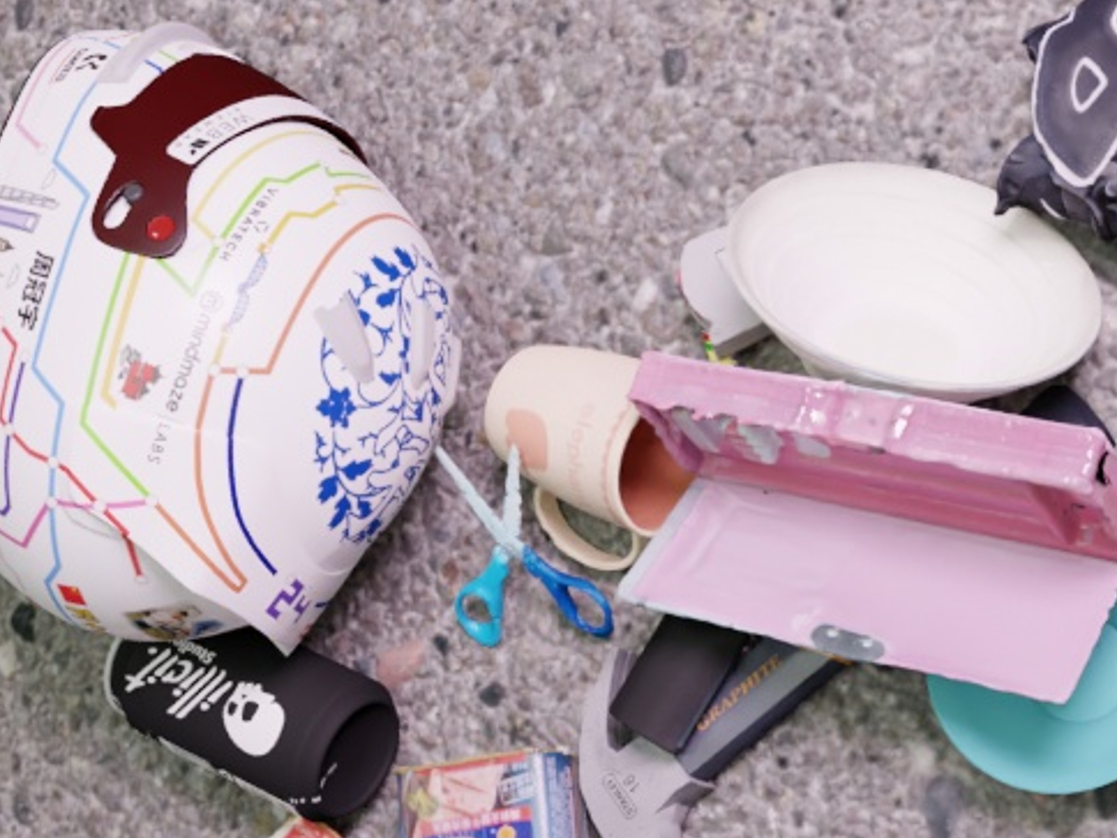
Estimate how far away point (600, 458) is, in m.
1.022
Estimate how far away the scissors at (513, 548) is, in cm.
107.0
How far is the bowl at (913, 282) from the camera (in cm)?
99.1
